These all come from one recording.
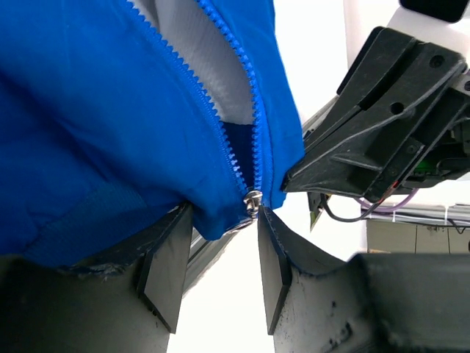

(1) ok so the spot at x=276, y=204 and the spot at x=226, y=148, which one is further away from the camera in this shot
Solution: The spot at x=276, y=204
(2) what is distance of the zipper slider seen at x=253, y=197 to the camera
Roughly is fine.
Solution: 15 centimeters
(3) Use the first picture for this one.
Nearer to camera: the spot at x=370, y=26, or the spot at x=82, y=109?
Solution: The spot at x=82, y=109
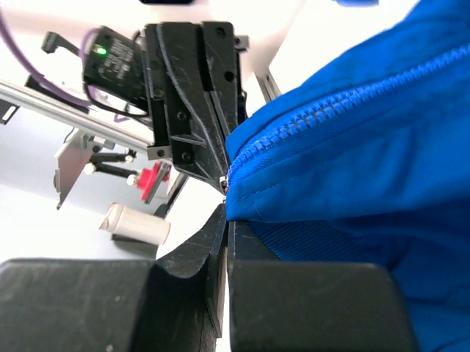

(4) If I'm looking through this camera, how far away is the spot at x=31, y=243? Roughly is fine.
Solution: 232 centimeters
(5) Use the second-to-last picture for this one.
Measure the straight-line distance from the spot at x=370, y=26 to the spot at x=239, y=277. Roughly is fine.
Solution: 62 centimeters
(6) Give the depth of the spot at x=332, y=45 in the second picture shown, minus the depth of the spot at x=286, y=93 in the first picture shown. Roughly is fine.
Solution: 30 centimeters
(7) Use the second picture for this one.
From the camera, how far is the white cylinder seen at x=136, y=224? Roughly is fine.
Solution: 84 centimeters
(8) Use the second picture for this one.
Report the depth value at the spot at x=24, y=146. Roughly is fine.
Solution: 209 centimeters
